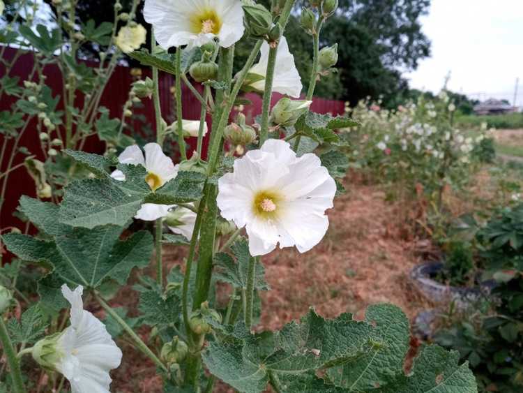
| estimated width of the green flower bud located at (289, 111) | 1 inch |
| object width the white hollyhock flower located at (278, 197) | 4 inches |
| the green leaf located at (82, 248) distance from viewpoint | 24 inches |
